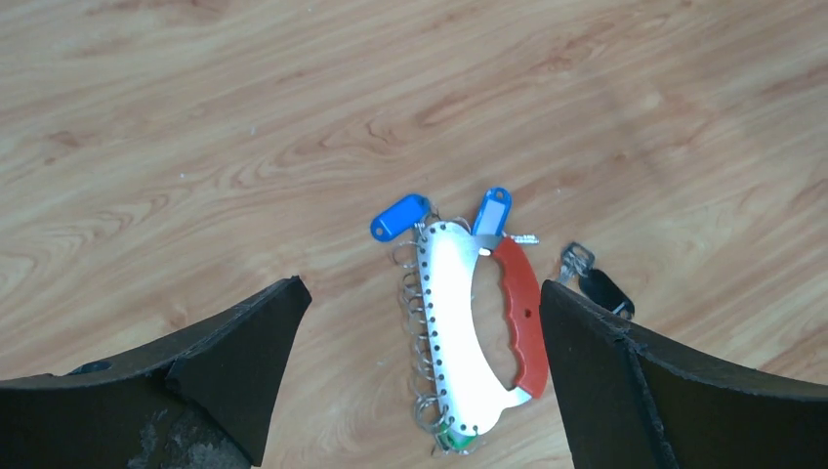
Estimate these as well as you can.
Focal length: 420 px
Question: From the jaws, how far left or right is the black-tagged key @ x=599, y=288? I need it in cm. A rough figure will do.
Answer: Estimate: 13 cm to the right.

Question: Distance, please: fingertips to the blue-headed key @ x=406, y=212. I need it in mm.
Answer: Distance is 177 mm.

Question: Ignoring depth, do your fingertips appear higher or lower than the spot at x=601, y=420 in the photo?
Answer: The fingertips are higher in the photo.

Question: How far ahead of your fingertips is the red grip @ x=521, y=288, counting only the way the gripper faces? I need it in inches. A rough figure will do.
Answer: I'd say 3 in.

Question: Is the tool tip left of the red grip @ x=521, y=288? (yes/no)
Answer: yes

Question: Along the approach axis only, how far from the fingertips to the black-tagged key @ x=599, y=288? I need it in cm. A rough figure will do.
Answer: About 9 cm along the axis.

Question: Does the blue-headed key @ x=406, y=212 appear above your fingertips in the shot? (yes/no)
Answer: Yes.

